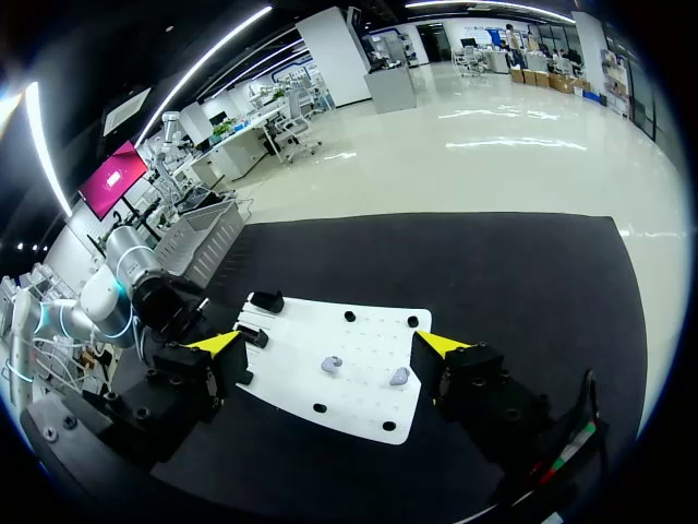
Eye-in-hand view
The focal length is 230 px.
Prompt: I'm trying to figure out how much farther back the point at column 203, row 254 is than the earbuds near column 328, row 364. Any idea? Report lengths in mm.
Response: Close to 230 mm.

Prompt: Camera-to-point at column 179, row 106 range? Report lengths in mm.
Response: The depth is 4019 mm.

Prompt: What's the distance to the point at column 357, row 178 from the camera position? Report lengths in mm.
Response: About 2101 mm from the camera.

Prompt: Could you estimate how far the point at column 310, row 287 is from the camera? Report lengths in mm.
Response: Looks like 355 mm.

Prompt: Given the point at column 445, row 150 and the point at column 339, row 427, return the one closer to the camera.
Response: The closer one is the point at column 339, row 427.

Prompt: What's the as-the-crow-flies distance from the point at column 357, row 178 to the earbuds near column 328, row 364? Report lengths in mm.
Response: The distance is about 2060 mm.

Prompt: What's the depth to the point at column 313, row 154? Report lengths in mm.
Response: The camera is 3001 mm from the point at column 313, row 154.

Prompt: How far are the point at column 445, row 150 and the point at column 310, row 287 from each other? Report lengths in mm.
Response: Straight line: 2201 mm.

